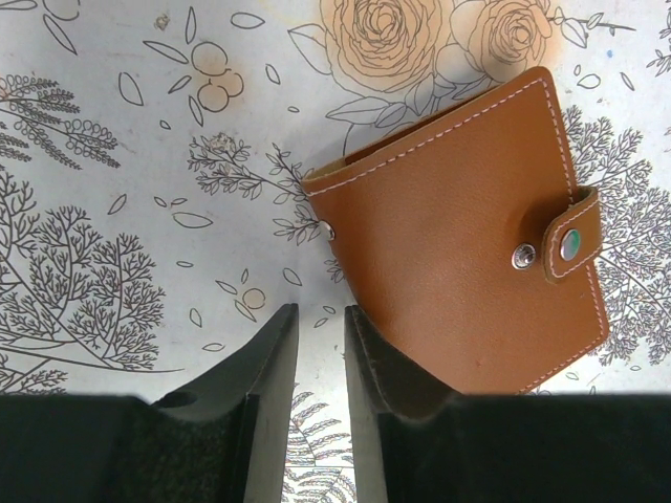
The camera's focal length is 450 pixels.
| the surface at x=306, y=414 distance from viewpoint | 164 mm |
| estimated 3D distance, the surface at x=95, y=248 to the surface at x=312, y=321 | 71 mm |
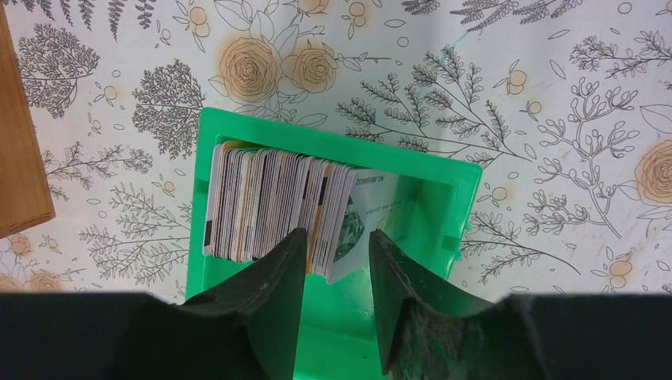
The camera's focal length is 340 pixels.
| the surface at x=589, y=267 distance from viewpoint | 221 mm |
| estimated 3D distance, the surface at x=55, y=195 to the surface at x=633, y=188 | 393 mm |
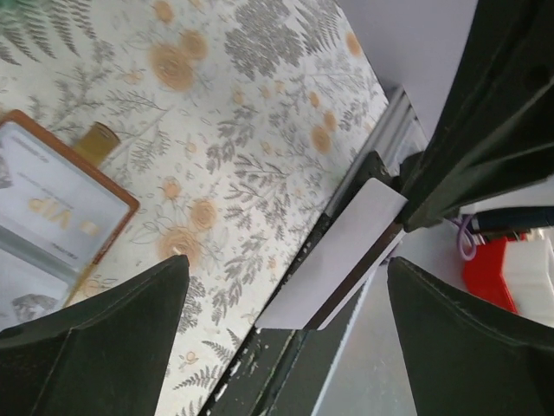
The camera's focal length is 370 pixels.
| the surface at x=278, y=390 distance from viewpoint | 378 mm |
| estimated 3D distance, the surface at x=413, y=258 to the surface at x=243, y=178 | 385 mm |
